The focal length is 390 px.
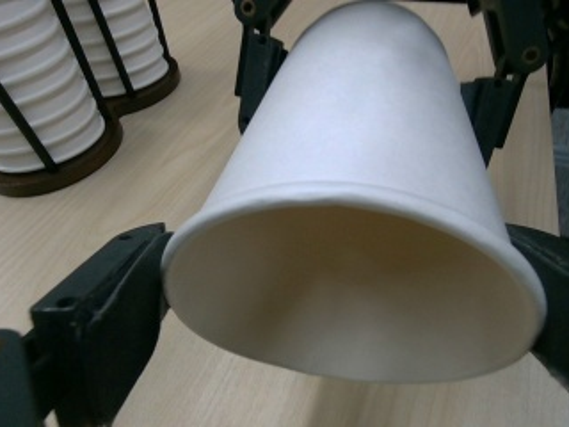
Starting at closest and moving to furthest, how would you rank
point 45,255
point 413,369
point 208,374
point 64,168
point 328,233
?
point 413,369 → point 328,233 → point 208,374 → point 45,255 → point 64,168

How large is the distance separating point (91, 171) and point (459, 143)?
27.4 centimetres

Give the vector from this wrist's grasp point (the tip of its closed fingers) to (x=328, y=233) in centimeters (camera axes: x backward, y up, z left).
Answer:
(-0.5, 0.1, 0.0)

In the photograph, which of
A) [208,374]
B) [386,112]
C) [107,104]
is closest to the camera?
[386,112]

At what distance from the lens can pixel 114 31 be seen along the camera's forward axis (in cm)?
30.2

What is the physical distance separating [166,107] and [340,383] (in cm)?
27.2

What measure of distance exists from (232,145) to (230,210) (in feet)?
0.784

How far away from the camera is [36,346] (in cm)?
6.3

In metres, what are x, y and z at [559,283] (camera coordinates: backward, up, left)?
(-0.070, -0.013, -0.051)

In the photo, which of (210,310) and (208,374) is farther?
(208,374)

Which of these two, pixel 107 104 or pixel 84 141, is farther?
pixel 107 104

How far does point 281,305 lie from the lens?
10.7cm

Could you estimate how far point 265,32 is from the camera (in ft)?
0.437

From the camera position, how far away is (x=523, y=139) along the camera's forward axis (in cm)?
26.4

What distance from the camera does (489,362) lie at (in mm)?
81

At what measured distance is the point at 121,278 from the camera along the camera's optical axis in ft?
0.241

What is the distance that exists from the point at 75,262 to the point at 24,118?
9.7cm

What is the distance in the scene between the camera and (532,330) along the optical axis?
0.073 metres

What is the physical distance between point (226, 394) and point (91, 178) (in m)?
0.191

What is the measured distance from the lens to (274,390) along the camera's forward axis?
16.7 cm

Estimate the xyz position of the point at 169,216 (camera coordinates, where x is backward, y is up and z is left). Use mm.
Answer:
(-247, -2, 72)

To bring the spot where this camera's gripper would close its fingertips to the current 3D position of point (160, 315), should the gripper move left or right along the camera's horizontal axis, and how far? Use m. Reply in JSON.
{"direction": "left", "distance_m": 0.042}

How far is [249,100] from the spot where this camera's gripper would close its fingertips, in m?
0.062

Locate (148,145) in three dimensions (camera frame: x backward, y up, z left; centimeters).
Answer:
(-30.4, 5.3, 10.5)

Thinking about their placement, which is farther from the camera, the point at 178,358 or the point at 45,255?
the point at 45,255

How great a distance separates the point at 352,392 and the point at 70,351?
5.11 inches

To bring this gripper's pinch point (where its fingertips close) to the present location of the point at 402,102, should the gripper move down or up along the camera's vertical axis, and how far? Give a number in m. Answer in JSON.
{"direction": "up", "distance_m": 0.029}
